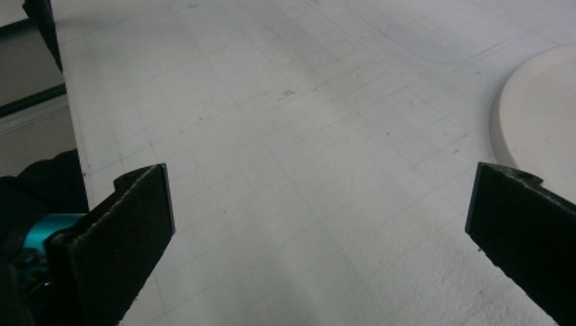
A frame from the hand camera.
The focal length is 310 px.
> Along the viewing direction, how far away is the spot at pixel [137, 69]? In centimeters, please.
28.5
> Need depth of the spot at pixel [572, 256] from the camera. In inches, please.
2.4
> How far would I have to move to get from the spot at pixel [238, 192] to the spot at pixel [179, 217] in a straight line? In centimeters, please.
3.9
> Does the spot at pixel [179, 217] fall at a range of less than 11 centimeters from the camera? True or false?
False
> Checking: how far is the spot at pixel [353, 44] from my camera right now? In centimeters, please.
27.6
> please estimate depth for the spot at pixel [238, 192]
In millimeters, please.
198
